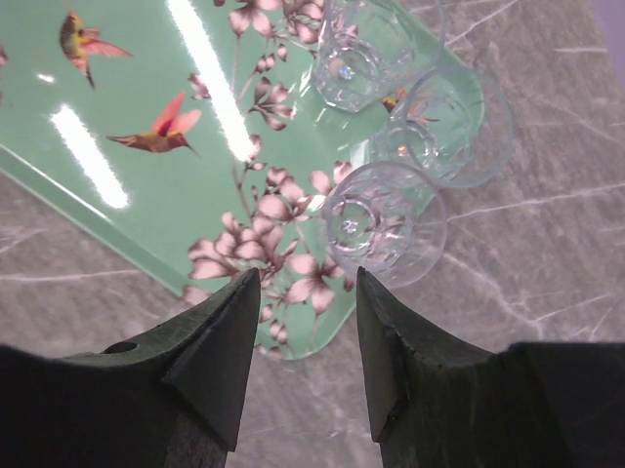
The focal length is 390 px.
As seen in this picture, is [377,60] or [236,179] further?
[377,60]

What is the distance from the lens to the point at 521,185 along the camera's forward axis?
1.237ft

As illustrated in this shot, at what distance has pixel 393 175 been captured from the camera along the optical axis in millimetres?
340

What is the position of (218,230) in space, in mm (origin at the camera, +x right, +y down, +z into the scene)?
(-83, -1, 313)

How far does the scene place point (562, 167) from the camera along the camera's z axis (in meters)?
0.387

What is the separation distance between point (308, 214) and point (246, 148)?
7.4cm

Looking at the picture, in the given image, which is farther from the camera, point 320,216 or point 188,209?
point 320,216

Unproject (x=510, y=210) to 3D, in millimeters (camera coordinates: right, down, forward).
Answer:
(186, -21, 374)

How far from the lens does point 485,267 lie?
36.9 centimetres

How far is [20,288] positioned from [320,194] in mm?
243

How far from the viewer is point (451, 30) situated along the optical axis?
36.1 centimetres

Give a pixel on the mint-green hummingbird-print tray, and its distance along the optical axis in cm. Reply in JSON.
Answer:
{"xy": [146, 200], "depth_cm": 30.2}

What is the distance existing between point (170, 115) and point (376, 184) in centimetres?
18.0

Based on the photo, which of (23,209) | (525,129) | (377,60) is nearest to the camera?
(23,209)

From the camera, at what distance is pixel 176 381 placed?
0.214ft

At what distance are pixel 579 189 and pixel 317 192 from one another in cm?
27.6

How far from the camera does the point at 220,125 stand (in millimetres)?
312

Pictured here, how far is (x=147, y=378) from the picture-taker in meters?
0.055
